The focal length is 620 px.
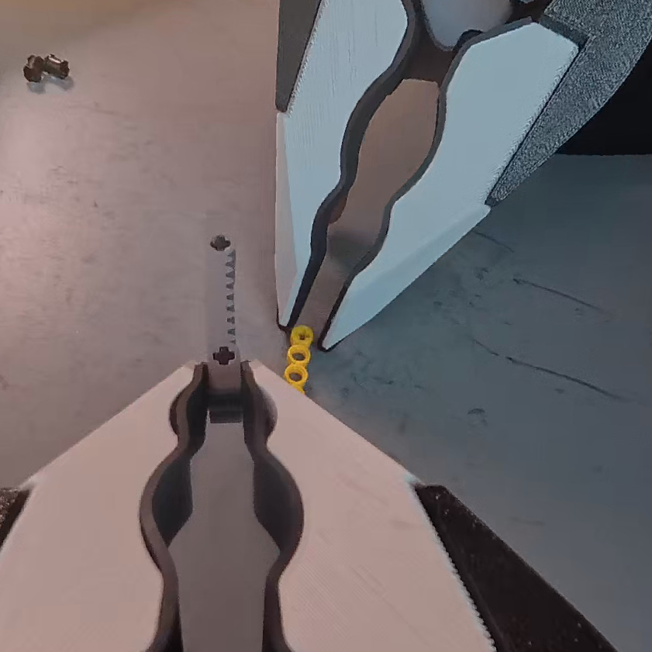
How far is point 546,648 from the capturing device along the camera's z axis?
0.233ft

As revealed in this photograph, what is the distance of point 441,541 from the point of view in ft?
0.283

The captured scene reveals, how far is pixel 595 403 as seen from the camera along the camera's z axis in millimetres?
230

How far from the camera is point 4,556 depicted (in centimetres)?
7.4

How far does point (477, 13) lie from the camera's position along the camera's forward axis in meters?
0.204

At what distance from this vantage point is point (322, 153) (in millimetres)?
193

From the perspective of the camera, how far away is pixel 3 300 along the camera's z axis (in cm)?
20.1
